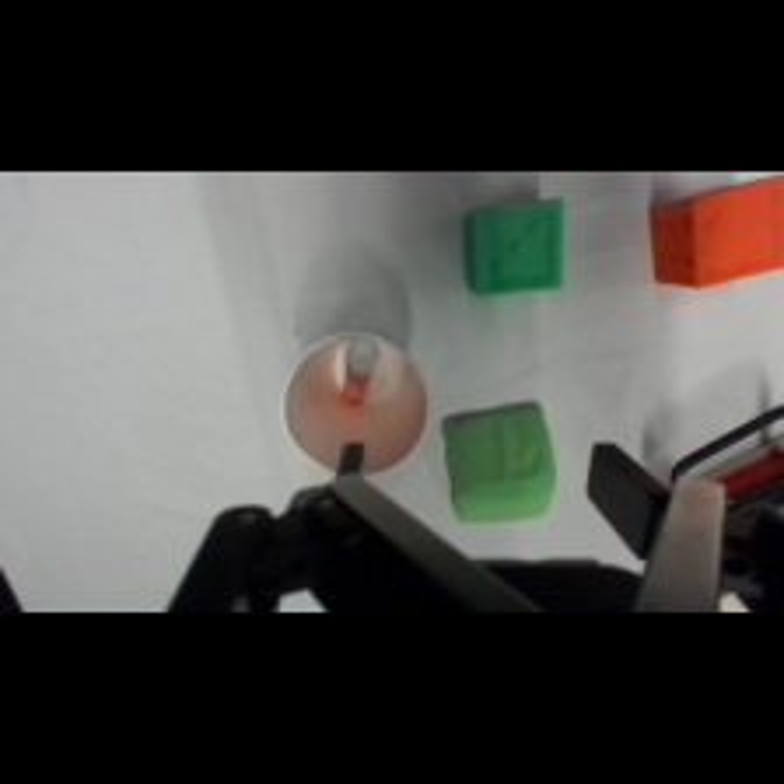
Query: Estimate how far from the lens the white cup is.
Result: Approximately 307 mm.
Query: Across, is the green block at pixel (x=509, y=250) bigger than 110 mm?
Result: No.
